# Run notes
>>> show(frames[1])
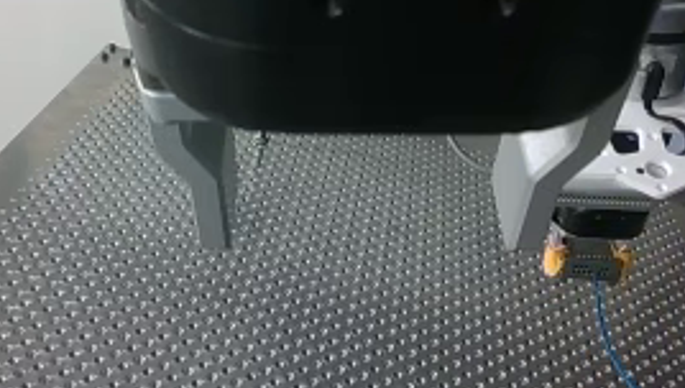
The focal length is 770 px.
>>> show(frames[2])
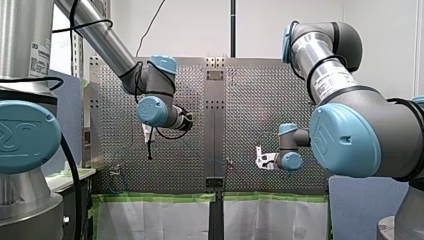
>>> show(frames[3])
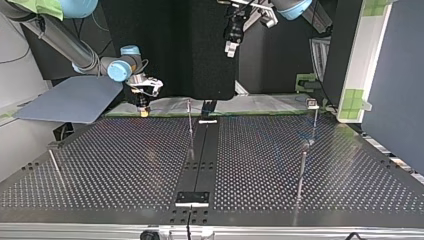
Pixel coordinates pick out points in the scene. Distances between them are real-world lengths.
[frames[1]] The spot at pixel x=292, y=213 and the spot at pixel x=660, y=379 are 38.8 cm apart.
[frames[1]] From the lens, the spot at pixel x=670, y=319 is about 80.2 cm away.
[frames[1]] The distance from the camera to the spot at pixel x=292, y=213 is 82.6 cm.
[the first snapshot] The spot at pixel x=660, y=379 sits 72.6 cm from the camera.
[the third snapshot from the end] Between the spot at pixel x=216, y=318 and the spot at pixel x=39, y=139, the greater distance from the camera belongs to the spot at pixel x=39, y=139.
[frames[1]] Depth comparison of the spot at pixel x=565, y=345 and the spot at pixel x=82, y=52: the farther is the spot at pixel x=82, y=52.
